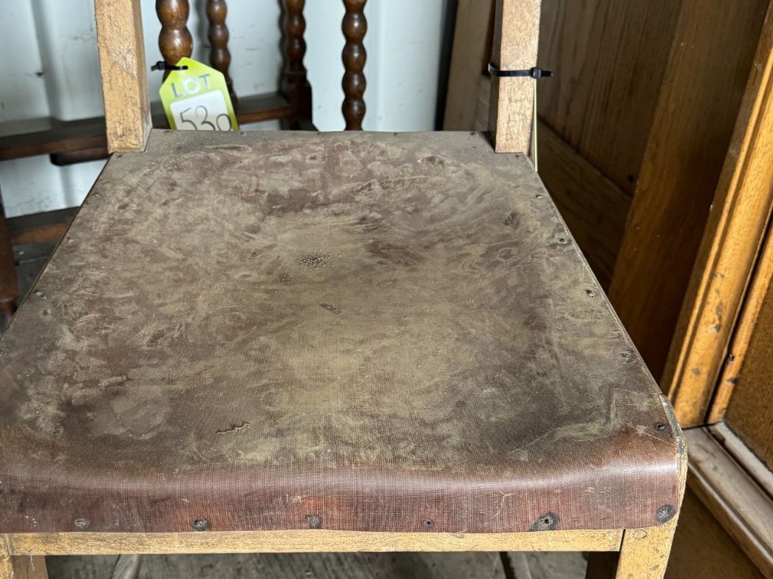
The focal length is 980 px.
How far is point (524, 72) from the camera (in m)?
0.938
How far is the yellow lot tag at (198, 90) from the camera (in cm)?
106.5
